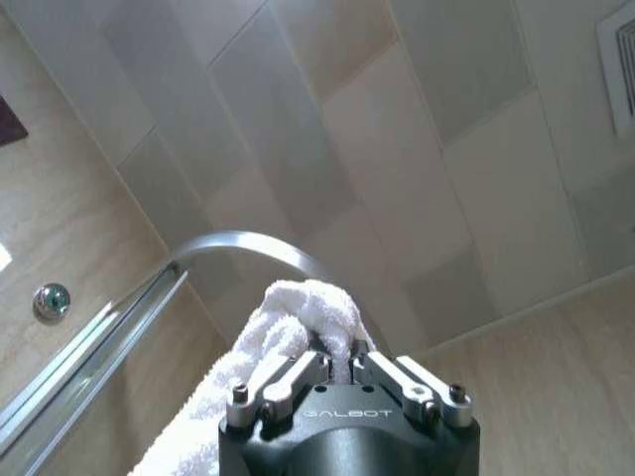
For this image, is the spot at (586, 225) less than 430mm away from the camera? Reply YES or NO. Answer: NO
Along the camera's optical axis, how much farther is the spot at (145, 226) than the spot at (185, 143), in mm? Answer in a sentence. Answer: The gap is 187mm.
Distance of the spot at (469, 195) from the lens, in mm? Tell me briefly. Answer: Approximately 1028mm.
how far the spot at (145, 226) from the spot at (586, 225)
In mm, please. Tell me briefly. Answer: 1626mm
